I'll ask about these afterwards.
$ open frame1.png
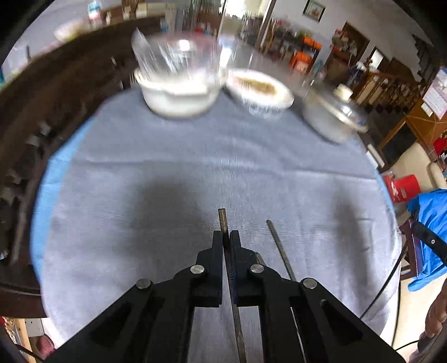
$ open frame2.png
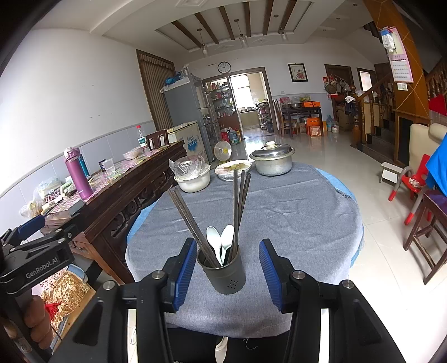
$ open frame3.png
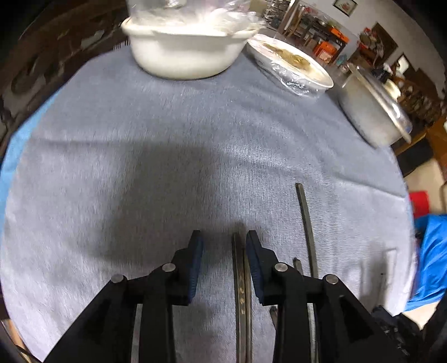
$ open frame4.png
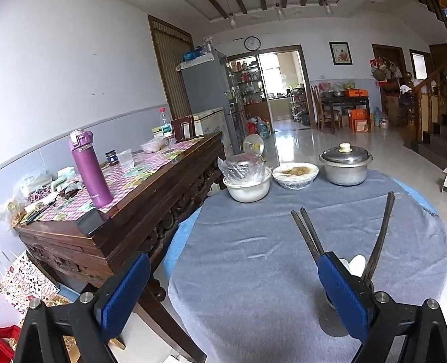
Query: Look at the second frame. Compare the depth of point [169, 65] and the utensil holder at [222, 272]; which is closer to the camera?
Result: The utensil holder at [222, 272]
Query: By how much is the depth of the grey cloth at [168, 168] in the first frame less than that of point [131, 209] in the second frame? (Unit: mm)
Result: 440 mm
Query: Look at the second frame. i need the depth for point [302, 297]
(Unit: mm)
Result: 62 mm
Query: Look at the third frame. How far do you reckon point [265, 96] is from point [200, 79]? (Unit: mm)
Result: 95 mm
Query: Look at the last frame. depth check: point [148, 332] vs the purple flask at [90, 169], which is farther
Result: Point [148, 332]
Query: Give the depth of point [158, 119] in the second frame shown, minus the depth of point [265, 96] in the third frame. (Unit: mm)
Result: 2437 mm
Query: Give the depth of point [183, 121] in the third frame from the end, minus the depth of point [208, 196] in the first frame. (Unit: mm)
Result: 2782 mm
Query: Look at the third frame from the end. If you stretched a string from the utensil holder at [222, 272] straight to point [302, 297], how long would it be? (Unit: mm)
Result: 242 mm
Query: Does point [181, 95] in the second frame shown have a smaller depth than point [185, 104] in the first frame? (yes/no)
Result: No
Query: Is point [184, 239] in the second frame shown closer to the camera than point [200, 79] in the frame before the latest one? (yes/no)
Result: No
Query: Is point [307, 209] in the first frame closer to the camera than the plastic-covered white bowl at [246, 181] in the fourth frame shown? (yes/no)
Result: Yes
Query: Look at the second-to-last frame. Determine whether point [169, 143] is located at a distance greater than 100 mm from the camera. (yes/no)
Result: Yes
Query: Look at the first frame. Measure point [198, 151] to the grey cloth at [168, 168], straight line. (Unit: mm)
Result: 58 mm
